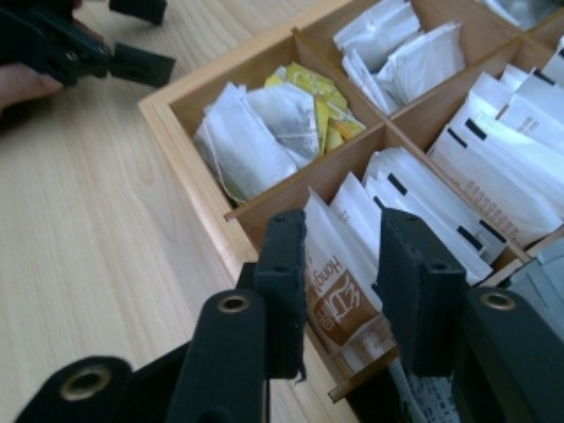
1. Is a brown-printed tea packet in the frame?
Yes
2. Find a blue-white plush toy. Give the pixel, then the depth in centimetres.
Not found
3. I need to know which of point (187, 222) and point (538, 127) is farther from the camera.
Point (187, 222)
